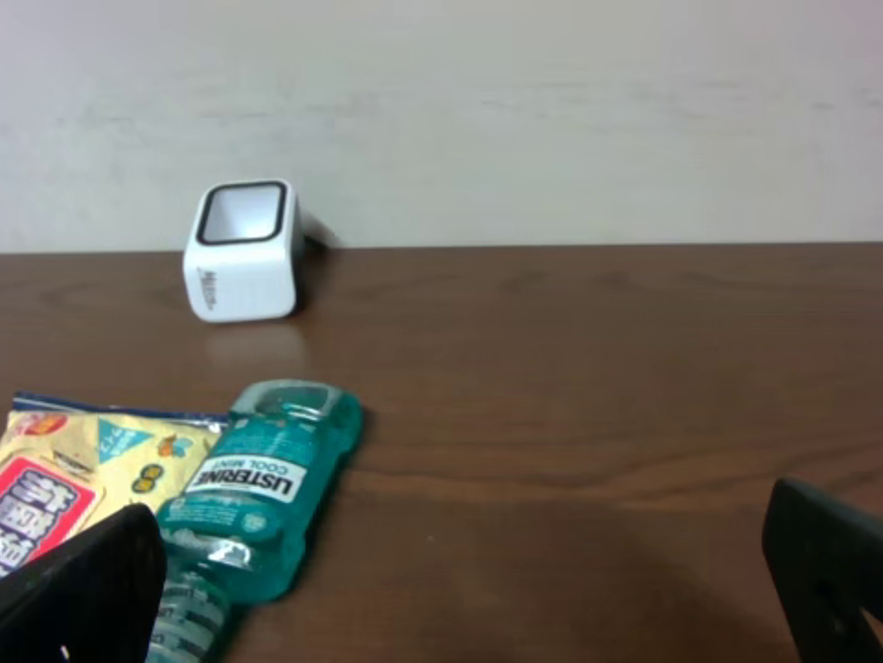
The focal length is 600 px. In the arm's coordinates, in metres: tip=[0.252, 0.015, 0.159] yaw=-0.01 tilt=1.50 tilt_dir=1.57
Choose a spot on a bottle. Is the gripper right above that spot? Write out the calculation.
Bottle: at (234, 525)
Going straight down, the gripper lands: below the picture
Gap right in the picture ~ -0.100 m
Gap up in the picture ~ 0.121 m
Picture right, in the arm's axes = (cos(yaw), sin(yaw)) = (cos(-0.01), sin(-0.01)) = (1.000, -0.010)
Picture up, in the arm's axes = (-sin(yaw), cos(yaw)) = (0.010, 1.000)
Move = gap right * picture right + gap up * picture up = -0.100 * (1.000, -0.010) + 0.121 * (0.010, 1.000) = (-0.099, 0.122) m
Goal = tip + move = (0.252, 0.015) + (-0.099, 0.122) = (0.153, 0.137) m
Length of the move = sqrt((-0.099)**2 + 0.122**2) = 0.157 m
Lined up (within 0.02 m)? 0.157 >= 0.02, so no
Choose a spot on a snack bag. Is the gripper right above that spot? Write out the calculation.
Snack bag: at (74, 466)
Going straight down, the gripper lands: below the picture
Gap right in the picture ~ -0.196 m
Gap up in the picture ~ 0.161 m
Picture right, in the arm's axes = (cos(yaw), sin(yaw)) = (cos(-0.01), sin(-0.01)) = (1.000, -0.010)
Picture up, in the arm's axes = (-sin(yaw), cos(yaw)) = (0.010, 1.000)
Move = gap right * picture right + gap up * picture up = -0.196 * (1.000, -0.010) + 0.161 * (0.010, 1.000) = (-0.194, 0.163) m
Goal = tip + move = (0.252, 0.015) + (-0.194, 0.163) = (0.058, 0.178) m
Length of the move = sqrt((-0.194)**2 + 0.163**2) = 0.253 m
Lined up (within 0.02 m)? 0.253 >= 0.02, so no
